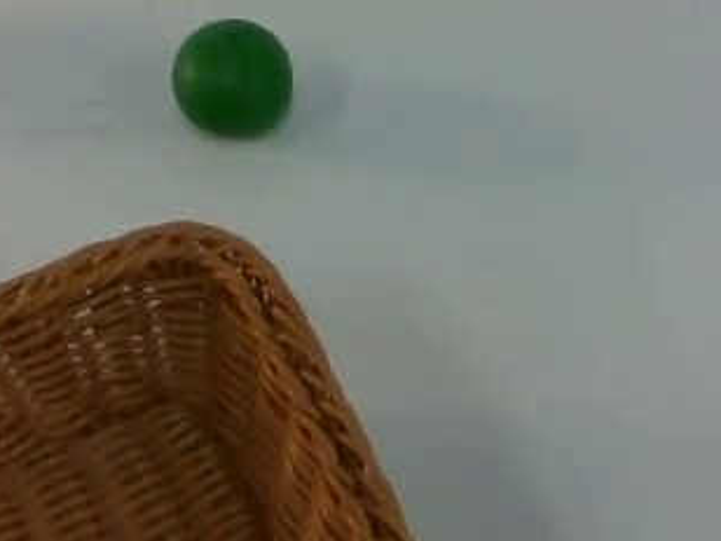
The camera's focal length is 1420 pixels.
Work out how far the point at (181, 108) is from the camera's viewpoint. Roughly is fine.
0.54m.
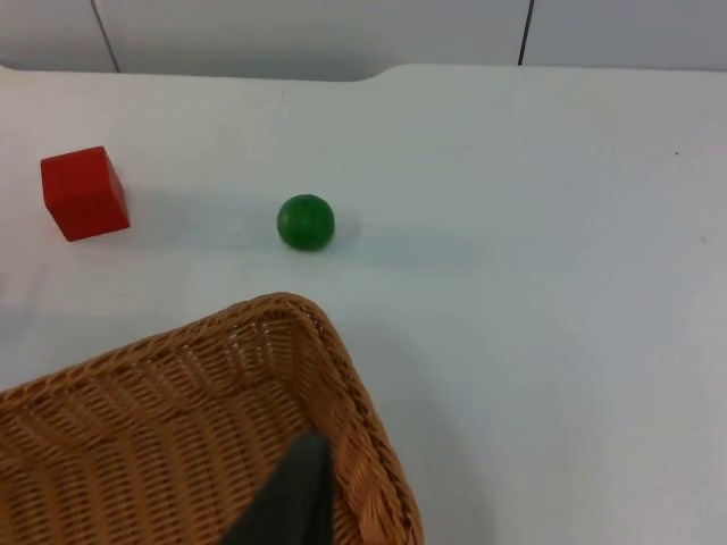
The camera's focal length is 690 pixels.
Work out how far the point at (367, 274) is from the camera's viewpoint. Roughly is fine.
0.54m.
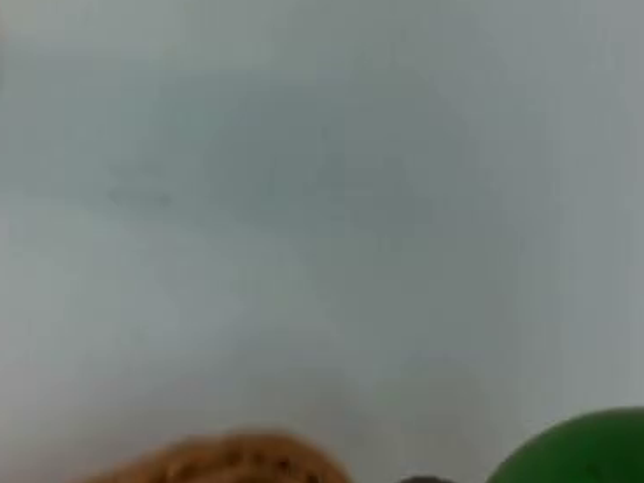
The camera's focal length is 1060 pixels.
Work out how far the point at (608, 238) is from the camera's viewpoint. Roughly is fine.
0.40m.
